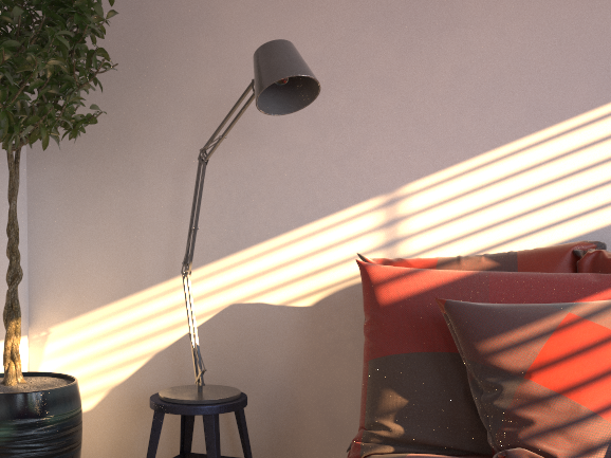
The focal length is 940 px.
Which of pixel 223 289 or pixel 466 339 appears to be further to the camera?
pixel 223 289

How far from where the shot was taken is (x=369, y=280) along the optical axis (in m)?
2.68

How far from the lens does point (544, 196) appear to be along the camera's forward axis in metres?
3.05

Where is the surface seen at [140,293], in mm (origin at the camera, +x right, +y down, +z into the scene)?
(-634, 248, 3575)

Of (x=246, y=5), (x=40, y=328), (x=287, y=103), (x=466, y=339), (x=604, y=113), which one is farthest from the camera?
(x=40, y=328)

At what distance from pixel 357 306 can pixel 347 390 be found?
30cm

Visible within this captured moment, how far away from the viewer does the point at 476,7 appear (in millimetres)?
3116

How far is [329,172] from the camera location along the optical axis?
3302mm

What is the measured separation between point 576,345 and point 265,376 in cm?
139

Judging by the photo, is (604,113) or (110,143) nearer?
(604,113)

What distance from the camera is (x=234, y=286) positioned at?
135 inches

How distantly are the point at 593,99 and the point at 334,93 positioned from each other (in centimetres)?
87

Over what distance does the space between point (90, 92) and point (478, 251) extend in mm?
1615

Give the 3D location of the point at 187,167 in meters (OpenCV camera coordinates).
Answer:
(-0.44, -0.23, 3.49)

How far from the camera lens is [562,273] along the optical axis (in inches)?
104

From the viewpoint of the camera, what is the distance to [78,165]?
366 cm

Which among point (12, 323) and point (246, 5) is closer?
point (12, 323)

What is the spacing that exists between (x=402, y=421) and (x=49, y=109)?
148 cm

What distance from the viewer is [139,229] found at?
11.7 ft

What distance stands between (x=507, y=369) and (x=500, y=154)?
1028 millimetres

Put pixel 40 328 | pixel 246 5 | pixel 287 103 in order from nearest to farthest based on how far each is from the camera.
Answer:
1. pixel 287 103
2. pixel 246 5
3. pixel 40 328

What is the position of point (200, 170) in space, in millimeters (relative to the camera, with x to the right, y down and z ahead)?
(-356, -196, 3175)

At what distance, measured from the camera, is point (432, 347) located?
2477 millimetres
